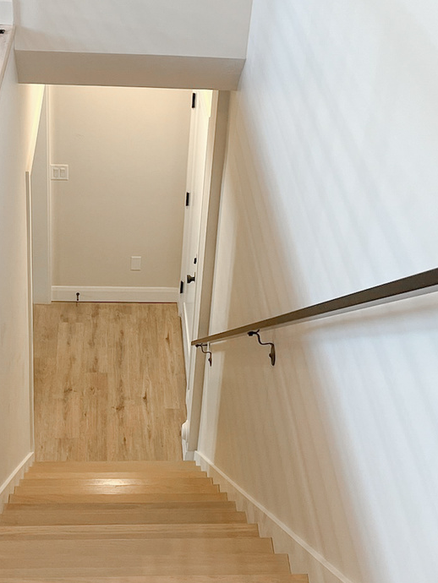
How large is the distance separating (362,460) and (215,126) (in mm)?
3200

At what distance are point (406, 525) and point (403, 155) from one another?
78cm

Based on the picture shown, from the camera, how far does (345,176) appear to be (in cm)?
242

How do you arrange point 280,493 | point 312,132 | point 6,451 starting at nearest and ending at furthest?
point 312,132
point 280,493
point 6,451

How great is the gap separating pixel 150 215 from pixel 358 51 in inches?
223

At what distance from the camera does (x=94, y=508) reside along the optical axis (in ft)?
14.1

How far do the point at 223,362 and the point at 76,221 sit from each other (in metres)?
3.21

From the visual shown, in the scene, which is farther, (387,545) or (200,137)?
(200,137)

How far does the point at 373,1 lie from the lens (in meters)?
2.16

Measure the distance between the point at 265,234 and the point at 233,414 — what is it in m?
1.21

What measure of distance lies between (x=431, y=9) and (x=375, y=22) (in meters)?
0.41

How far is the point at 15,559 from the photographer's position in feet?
10.5

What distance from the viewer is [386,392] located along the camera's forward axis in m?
2.07

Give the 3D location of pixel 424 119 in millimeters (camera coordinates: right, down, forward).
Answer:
(408, -344, 1793)

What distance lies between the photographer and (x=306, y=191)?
9.64ft

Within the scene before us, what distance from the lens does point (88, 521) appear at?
407 centimetres

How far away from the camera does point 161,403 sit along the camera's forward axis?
7020 mm

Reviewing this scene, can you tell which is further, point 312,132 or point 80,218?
point 80,218

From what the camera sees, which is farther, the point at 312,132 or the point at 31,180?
the point at 31,180

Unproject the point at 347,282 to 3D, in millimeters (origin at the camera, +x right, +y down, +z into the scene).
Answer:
(338, -26, 2403)

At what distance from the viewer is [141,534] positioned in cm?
359

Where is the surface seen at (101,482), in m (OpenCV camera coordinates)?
(-0.66, 1.06, 5.11)

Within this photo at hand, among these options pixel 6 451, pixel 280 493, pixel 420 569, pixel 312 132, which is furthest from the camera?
pixel 6 451
